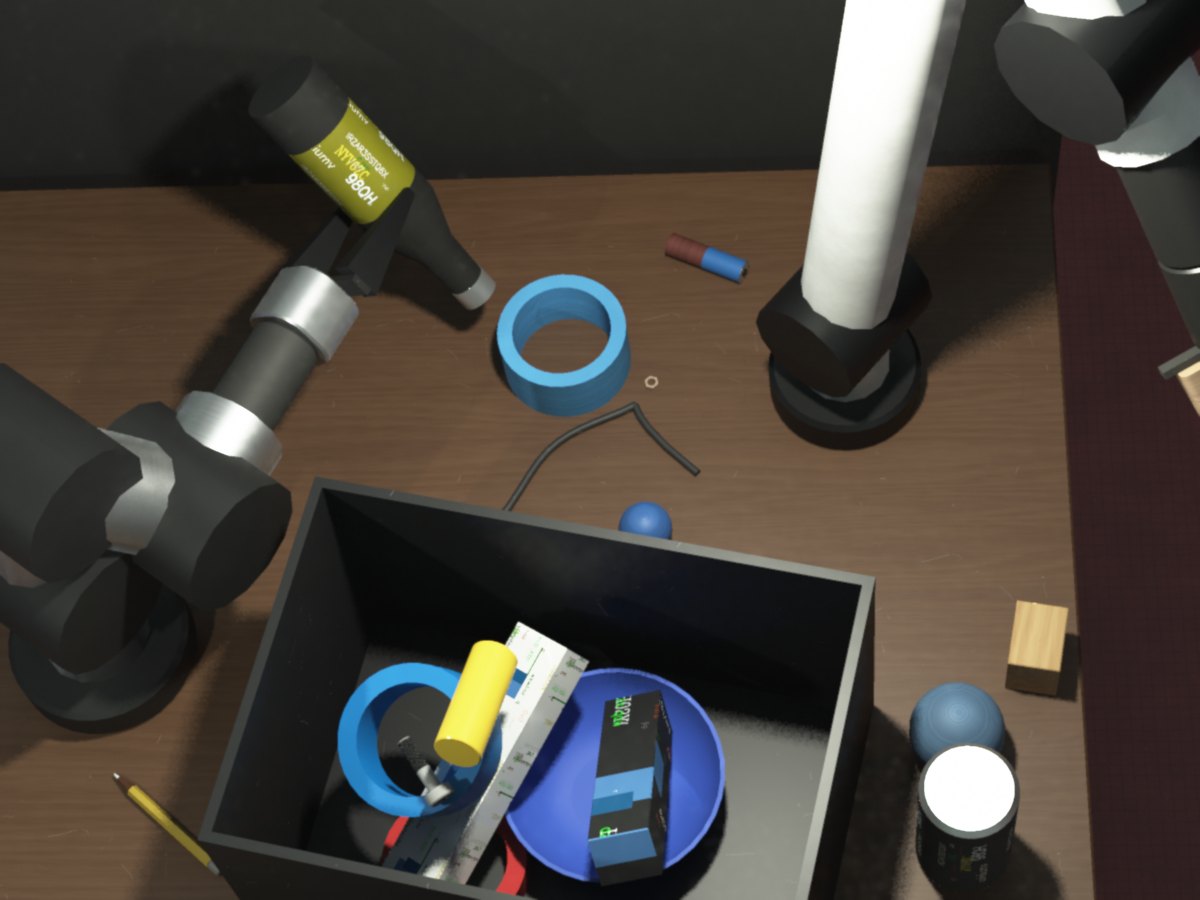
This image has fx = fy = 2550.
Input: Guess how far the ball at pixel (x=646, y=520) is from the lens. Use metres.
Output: roughly 1.9 m
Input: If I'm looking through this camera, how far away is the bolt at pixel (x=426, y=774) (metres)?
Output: roughly 1.7 m
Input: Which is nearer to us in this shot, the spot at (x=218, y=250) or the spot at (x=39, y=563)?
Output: the spot at (x=39, y=563)
